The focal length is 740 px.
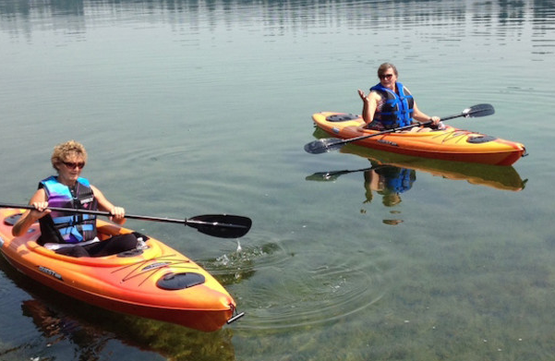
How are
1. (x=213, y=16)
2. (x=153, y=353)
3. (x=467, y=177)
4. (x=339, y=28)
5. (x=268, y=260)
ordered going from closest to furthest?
(x=153, y=353) → (x=268, y=260) → (x=467, y=177) → (x=339, y=28) → (x=213, y=16)

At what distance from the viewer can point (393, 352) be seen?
20.3 feet

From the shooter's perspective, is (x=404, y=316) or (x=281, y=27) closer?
(x=404, y=316)

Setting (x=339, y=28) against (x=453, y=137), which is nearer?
(x=453, y=137)

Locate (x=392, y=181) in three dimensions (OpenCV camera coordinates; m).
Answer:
(1.65, 0.01, 10.66)

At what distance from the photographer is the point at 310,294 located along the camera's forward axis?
711 cm

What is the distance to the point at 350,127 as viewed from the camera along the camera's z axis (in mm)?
12374

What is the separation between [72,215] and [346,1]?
2911 cm

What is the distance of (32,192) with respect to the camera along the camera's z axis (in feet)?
34.8

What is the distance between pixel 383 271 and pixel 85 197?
307 cm

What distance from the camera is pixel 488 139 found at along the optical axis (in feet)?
35.6

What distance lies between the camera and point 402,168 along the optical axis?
1122 centimetres

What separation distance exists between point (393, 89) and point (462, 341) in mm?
5997

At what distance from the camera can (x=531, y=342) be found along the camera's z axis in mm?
6209

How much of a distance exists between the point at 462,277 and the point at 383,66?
15.6 ft

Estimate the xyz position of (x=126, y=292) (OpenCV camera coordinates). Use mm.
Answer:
(-1341, 989, 6614)

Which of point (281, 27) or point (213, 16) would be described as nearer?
point (281, 27)

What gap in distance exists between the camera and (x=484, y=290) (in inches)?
280

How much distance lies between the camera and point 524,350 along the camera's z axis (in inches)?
241

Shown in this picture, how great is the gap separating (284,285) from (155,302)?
4.62 feet

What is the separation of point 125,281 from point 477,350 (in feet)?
10.2

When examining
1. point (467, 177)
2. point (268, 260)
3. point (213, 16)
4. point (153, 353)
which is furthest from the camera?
point (213, 16)

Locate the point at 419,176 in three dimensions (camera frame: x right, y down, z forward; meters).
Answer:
(2.05, -0.05, 10.74)
